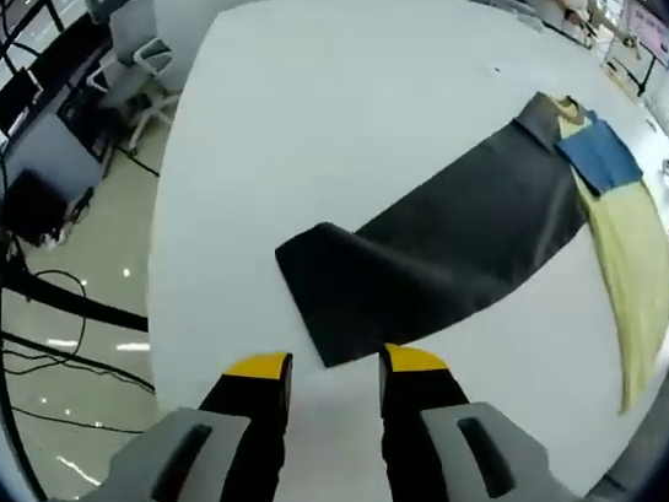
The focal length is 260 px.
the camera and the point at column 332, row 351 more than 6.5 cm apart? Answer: yes
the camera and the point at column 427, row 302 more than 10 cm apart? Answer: yes
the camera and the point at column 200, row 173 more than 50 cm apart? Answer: no
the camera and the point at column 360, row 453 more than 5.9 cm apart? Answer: yes
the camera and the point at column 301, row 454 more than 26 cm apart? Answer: no
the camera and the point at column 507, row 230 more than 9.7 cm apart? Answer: yes
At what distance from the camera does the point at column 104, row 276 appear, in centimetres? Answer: 98 cm
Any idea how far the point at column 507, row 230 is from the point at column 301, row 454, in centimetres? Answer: 22 cm
